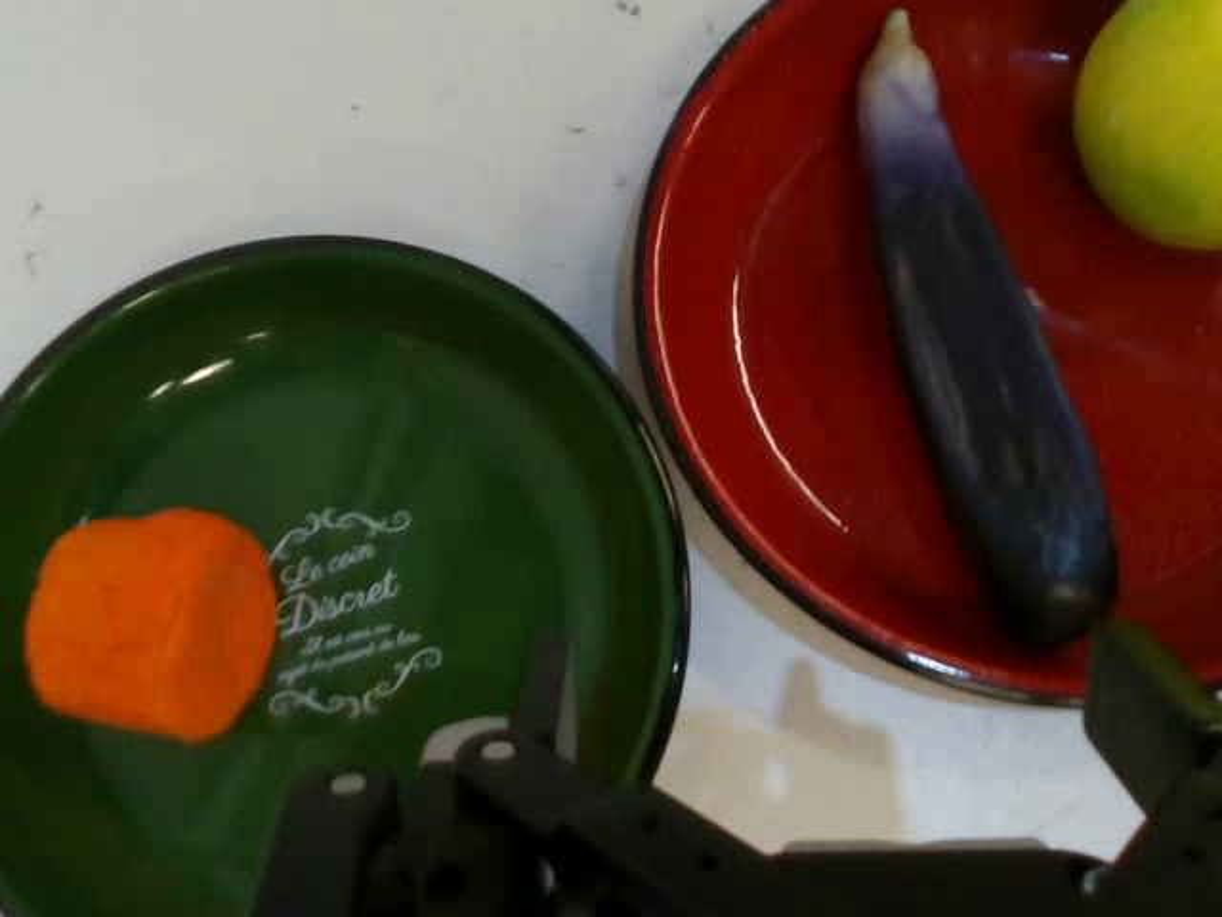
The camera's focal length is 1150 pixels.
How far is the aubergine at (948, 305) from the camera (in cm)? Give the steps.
True size ≈ 17.9 cm
Endpoints: (859, 90), (1083, 632)
Apparent size = √((1083 − 859)² + (632 − 90)²) = 586 px
Depth = focal length × true size / apparent size = 1150 × 17.9 / 586 = 35.1 cm
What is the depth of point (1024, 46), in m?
0.39
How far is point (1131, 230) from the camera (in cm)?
37.7
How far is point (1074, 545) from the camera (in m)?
0.31
